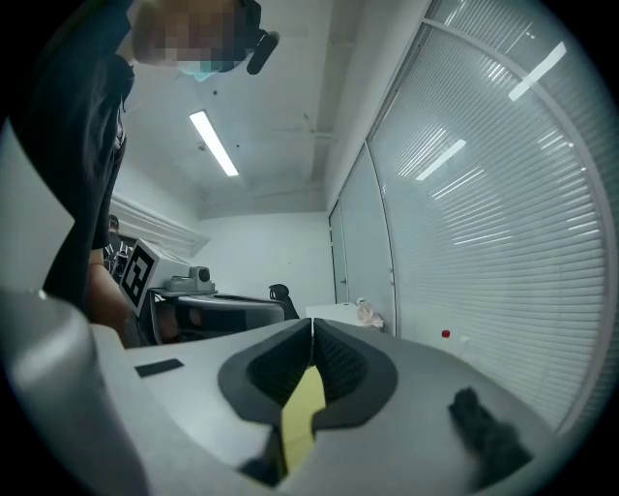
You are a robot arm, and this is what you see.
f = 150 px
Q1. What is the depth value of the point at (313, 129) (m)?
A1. 2.060

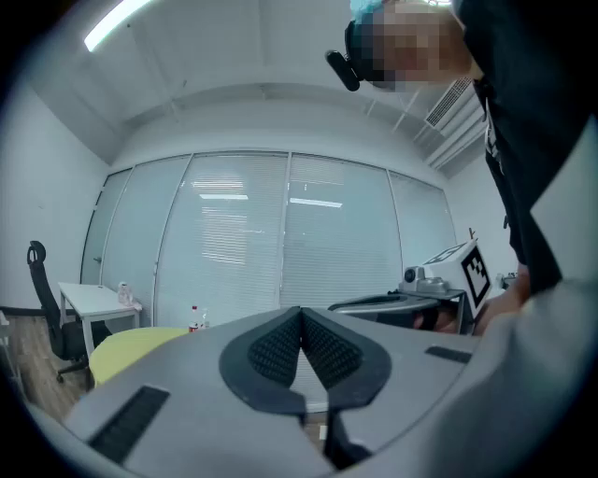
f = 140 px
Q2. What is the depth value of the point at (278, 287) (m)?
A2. 0.967

